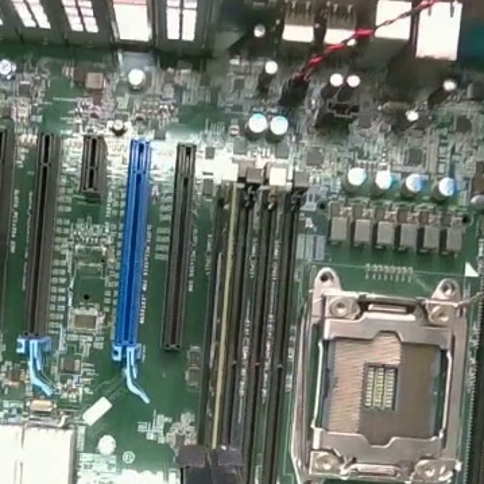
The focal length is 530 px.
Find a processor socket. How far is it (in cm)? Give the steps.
Position in the image: (378, 357)
Edge pixels: (373, 480), (385, 295)
Apparent size = sqrt((385 - 373)**2 + (480 - 295)**2) = 185 px
True size ~ 8.3 cm
Depth = focal length * true size / apparent size = 530 * 8.3 / 185 = 23.8 cm
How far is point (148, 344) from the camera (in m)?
0.240
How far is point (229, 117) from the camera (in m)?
0.241
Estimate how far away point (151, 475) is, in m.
0.240
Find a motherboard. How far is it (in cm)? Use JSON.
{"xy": [237, 258], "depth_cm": 23.8}
